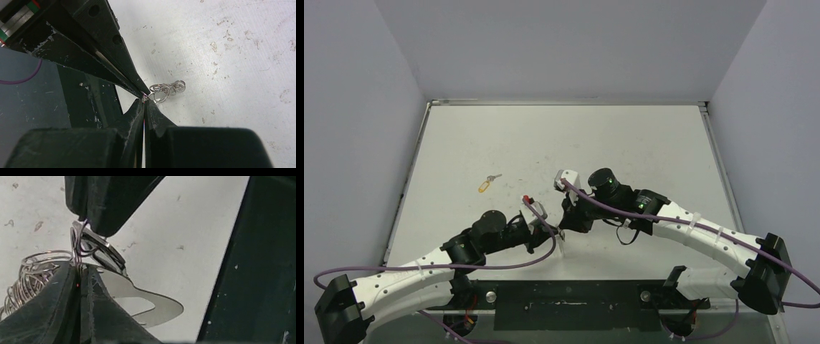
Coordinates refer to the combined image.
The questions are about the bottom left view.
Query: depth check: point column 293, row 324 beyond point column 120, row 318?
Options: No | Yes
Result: Yes
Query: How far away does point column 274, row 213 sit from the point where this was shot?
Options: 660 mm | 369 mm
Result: 369 mm
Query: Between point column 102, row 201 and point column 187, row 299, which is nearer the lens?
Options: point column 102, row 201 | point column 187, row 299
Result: point column 102, row 201
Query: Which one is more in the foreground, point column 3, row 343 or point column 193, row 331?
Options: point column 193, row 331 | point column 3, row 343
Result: point column 3, row 343
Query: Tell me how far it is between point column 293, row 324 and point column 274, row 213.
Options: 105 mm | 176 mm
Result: 105 mm
